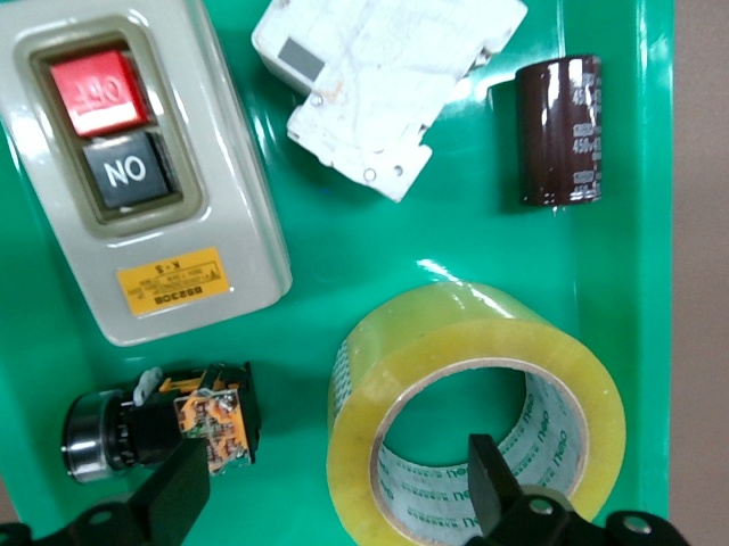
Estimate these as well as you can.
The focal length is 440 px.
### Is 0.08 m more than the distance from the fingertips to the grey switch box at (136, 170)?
No.

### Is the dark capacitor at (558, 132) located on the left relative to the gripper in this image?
No.

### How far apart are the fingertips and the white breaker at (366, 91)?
Looks like 12.4 cm.

